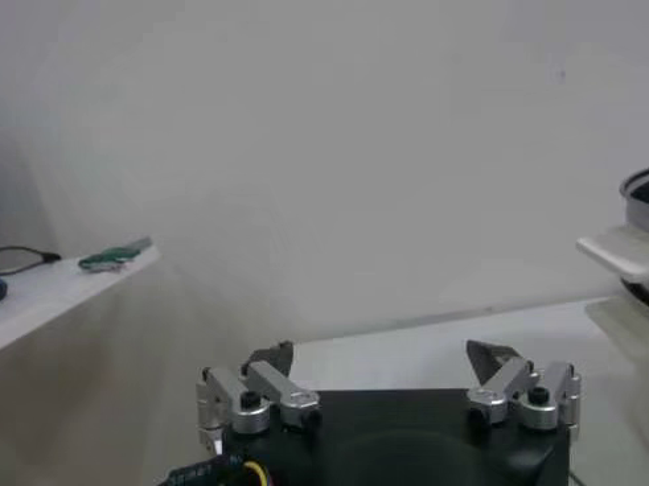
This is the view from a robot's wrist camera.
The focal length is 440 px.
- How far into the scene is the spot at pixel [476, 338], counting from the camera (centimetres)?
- 57.7 centimetres
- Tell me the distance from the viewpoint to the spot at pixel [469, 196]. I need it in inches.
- 24.0 inches
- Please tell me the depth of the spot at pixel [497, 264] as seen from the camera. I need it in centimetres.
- 62.7 centimetres
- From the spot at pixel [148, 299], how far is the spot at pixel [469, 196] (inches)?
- 21.0 inches
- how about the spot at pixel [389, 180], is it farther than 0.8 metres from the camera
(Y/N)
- N
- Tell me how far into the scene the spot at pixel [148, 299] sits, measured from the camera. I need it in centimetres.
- 73.1 centimetres
